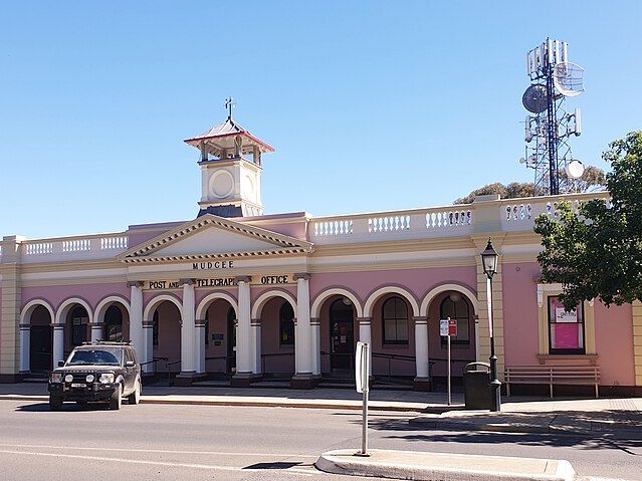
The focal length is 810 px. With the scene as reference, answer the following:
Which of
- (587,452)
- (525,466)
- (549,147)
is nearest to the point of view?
(525,466)

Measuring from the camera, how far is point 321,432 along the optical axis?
50.3ft

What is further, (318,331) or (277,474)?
(318,331)

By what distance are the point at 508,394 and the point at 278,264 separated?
8387mm

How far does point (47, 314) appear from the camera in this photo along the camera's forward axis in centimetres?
3297

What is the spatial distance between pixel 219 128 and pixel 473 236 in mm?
11786

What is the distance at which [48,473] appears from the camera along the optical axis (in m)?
10.7

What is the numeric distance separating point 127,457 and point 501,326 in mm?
14098

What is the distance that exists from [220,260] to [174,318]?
4.71 metres

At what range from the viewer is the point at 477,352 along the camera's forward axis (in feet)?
78.5

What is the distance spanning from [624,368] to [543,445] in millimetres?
10098

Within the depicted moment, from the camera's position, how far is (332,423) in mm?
17170

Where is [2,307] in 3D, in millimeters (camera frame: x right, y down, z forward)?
(-12264, 2593, 30874)

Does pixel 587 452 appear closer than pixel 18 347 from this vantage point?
Yes

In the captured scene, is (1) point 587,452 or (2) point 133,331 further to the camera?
(2) point 133,331

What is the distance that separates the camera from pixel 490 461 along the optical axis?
1077 cm

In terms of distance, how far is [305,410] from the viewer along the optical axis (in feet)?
68.3

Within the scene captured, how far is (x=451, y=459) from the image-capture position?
11.0 metres

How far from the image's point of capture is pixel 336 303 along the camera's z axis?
28262 mm

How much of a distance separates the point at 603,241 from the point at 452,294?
8.74 m

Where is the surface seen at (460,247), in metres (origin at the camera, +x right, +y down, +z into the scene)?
(4.18, 0.21, 24.41)

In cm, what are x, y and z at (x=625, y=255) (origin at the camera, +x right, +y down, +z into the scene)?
(607, 30, 1636)

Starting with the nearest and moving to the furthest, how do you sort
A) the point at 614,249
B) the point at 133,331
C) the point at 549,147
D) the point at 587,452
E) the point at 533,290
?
1. the point at 587,452
2. the point at 614,249
3. the point at 533,290
4. the point at 133,331
5. the point at 549,147
